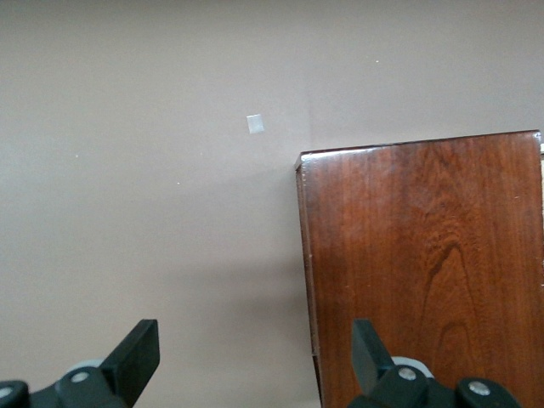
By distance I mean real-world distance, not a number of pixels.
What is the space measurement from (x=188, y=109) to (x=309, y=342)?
1.494 feet

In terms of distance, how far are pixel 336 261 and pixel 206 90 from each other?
14.56 inches

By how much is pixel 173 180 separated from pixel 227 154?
4.05 inches

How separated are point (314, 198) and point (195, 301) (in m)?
0.338

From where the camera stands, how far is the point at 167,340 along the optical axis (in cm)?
58.2

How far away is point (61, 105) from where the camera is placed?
22.03 inches

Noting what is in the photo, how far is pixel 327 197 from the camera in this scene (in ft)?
1.156

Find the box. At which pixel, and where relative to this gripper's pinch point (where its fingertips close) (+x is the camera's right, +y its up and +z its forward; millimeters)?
[424,255], offset (173, 10, 192)

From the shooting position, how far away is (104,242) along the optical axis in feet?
1.882

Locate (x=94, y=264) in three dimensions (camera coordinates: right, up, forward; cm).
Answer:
(-31.7, -10.0, 57.6)

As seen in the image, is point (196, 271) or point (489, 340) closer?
point (489, 340)

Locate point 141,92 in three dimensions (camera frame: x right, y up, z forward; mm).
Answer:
(-226, 196, 556)

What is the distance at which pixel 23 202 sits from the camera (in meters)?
0.572

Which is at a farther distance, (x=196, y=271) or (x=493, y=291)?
(x=196, y=271)

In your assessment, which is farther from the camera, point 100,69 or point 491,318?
point 100,69

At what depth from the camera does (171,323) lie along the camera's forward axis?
22.83 inches

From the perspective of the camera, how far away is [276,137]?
0.557 m

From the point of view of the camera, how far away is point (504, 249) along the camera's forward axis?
1.166 ft
